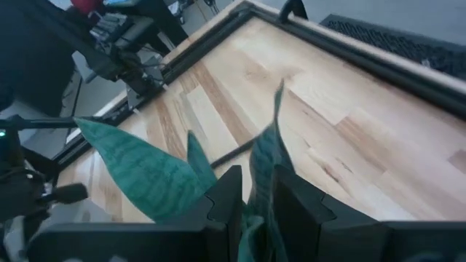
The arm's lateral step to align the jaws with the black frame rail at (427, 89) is 22.8 cm to the right.
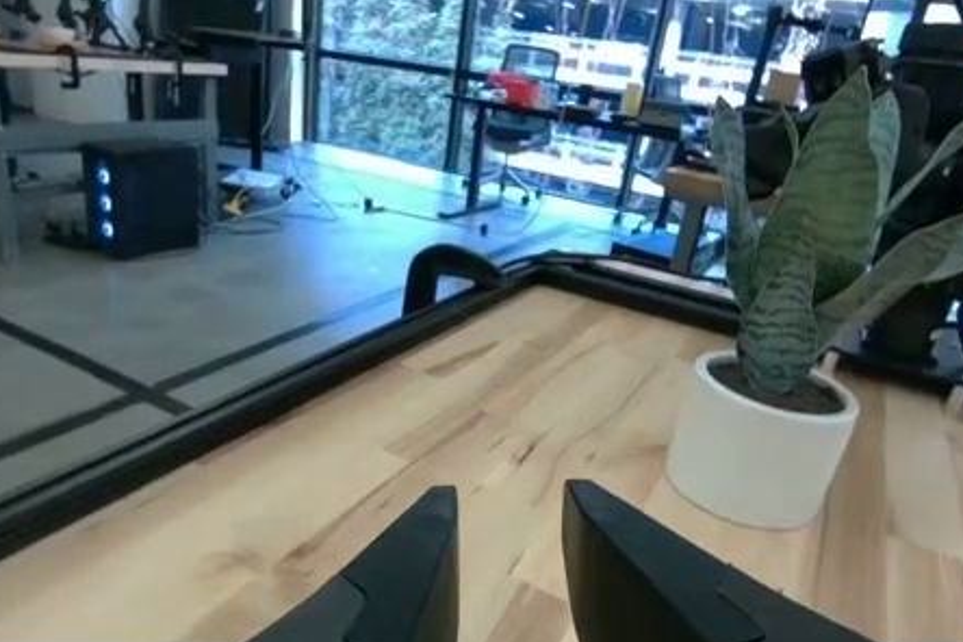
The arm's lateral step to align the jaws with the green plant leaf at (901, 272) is 21.5 cm to the right.
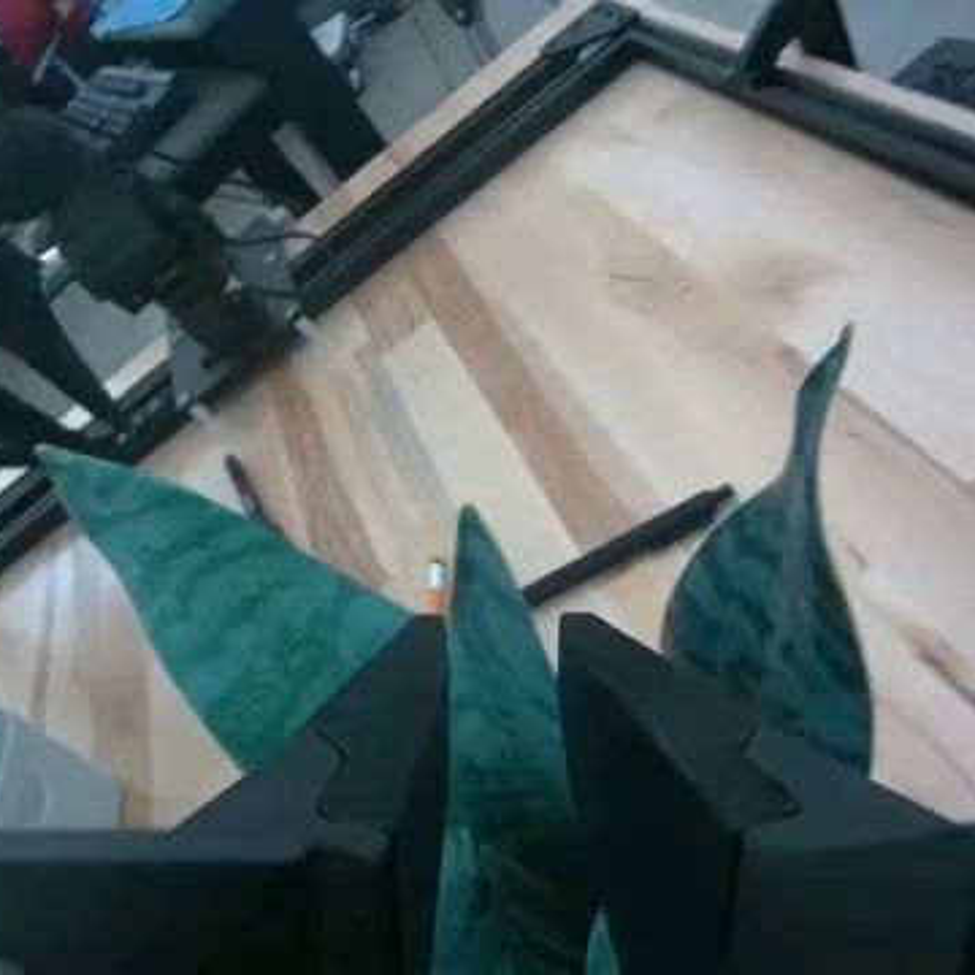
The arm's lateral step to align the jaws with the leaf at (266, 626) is 4.0 cm to the left.
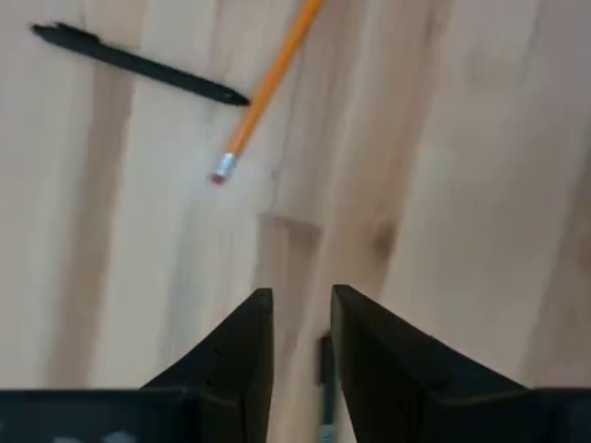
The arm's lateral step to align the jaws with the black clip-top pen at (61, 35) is 13.4 cm to the left.
